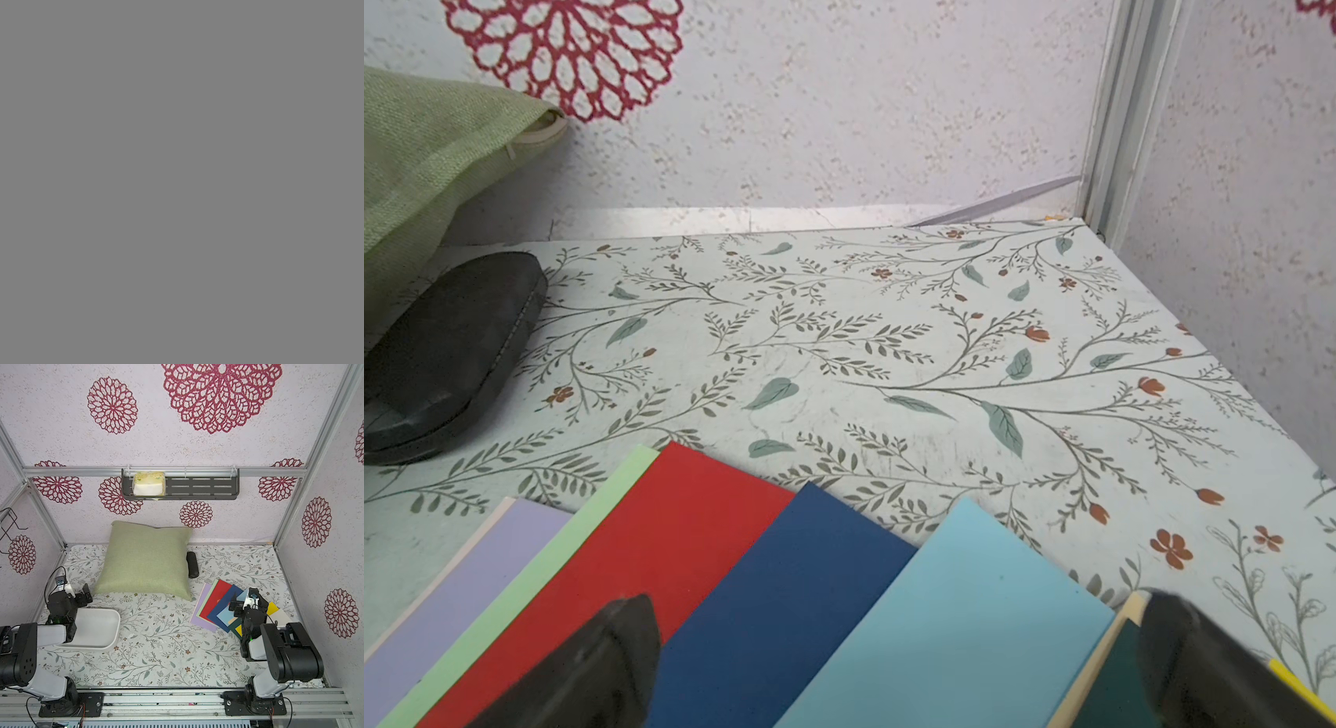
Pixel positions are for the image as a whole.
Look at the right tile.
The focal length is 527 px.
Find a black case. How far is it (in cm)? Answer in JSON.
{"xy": [436, 360], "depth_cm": 25.8}
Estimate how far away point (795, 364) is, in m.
0.322
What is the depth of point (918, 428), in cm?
28.5
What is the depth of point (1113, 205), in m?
0.523
